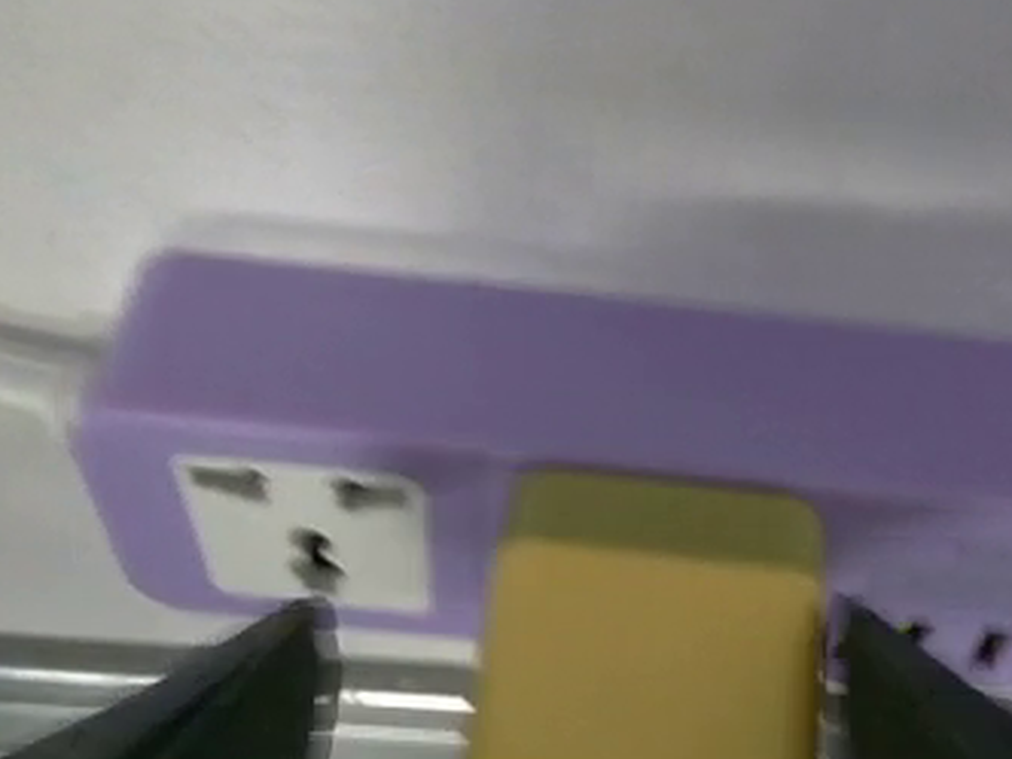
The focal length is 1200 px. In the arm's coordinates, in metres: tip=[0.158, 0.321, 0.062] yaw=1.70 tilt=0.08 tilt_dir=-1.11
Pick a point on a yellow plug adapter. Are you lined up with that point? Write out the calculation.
Yellow plug adapter: pixel (650, 672)
Going straight down, the gripper lands at: (575, 630)
Gap right in the image ~ 0.010 m
Gap up in the image ~ 0.007 m, ignoring height (the point only appears below the landing spot because of the viewpoint)
Image right, in the arm's axes = (cos(yaw), sin(yaw)) = (cos(1.70), sin(1.70)) = (-0.129, 0.992)
Image up, in the arm's axes = (-sin(yaw), cos(yaw)) = (-0.992, -0.129)
Move = gap right * image right + gap up * image up = 0.010 * (-0.129, 0.992) + 0.007 * (-0.992, -0.129) = (-0.008, 0.009) m
Target = tip + move = (0.158, 0.321) + (-0.008, 0.009) = (0.150, 0.330) m
Length of the move = sqrt((-0.008)**2 + 0.009**2) = 0.012 m
Lined up (within 0.02 m)? 0.012 < 0.02, so yes
